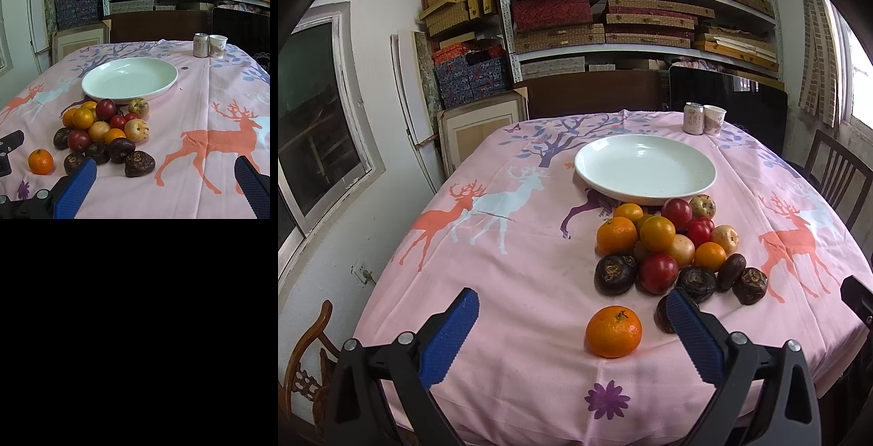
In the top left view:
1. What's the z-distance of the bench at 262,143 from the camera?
23.2 centimetres.
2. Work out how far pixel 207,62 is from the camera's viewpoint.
55.9 centimetres.
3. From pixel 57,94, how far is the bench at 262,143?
52.5 centimetres.
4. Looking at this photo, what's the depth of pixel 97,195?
20.4 centimetres.
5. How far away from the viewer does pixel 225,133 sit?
27.0 centimetres.
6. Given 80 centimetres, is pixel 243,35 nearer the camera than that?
No.
